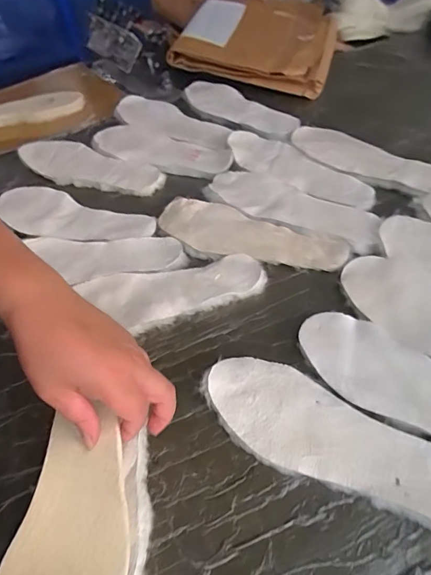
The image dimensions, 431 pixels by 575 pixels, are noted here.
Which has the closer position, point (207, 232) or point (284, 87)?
point (207, 232)

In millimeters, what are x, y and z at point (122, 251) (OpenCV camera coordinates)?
(-114, -35, 541)

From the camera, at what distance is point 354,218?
0.552 m

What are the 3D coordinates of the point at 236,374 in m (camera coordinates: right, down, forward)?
(0.022, 0.091, 0.394)

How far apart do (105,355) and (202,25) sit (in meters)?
0.981

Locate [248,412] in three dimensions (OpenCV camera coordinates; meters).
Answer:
(0.033, 0.121, 0.365)

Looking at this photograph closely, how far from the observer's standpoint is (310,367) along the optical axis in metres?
0.400

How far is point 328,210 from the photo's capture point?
22.44 inches

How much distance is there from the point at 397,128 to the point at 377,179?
0.187 meters

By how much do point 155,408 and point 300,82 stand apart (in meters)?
0.709

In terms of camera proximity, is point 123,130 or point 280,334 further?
point 123,130

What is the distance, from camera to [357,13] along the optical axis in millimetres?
1018

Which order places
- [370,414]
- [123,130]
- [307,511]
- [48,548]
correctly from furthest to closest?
[123,130], [370,414], [307,511], [48,548]

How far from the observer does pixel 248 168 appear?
2.147 feet

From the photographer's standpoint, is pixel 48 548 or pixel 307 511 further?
pixel 307 511

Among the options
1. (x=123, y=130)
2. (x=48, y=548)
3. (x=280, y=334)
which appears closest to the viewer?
(x=48, y=548)

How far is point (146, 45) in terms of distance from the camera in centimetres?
88.1

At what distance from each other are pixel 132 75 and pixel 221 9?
0.248 metres

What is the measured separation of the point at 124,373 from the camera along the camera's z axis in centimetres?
29.7

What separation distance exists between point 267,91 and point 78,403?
720 millimetres

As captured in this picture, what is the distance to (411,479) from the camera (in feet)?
0.997

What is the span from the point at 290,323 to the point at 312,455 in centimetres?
16.0

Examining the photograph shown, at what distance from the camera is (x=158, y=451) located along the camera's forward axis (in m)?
0.362
